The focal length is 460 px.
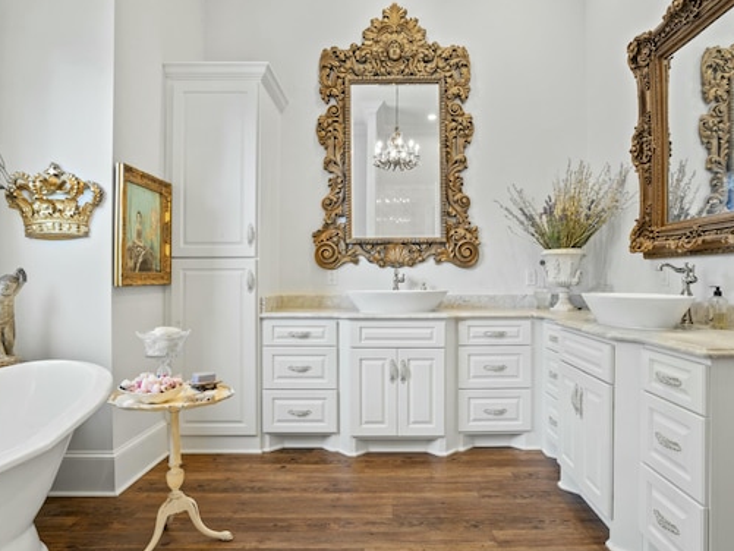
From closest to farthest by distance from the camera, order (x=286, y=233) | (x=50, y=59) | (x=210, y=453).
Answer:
(x=50, y=59) → (x=210, y=453) → (x=286, y=233)

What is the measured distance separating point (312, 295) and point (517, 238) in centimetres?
166

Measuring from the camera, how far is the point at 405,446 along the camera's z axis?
3.04 metres

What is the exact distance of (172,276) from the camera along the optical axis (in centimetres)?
310

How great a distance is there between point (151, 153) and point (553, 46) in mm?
3038

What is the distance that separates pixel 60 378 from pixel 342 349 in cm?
150

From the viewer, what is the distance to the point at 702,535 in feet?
4.44

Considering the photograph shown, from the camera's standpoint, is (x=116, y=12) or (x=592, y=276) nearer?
(x=116, y=12)

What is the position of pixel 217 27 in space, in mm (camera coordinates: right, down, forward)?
(-1150, -1932, 3718)

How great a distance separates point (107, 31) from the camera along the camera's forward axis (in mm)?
2577

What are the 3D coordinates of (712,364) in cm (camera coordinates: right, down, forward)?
(106, 27, 135)

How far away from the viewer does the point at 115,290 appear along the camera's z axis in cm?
259

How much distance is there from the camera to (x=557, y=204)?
10.3 feet

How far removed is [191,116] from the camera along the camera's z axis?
3129mm

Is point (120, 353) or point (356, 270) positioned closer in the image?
point (120, 353)

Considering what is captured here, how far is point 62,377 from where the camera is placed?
2275 mm

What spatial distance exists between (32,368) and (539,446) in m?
2.89

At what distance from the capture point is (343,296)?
11.8ft

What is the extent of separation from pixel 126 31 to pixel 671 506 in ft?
11.3

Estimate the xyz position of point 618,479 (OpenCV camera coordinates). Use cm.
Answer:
(105, 85, 184)

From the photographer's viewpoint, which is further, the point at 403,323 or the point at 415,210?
the point at 415,210

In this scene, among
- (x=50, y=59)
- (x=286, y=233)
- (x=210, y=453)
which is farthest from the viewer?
(x=286, y=233)

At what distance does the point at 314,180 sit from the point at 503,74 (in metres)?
1.71
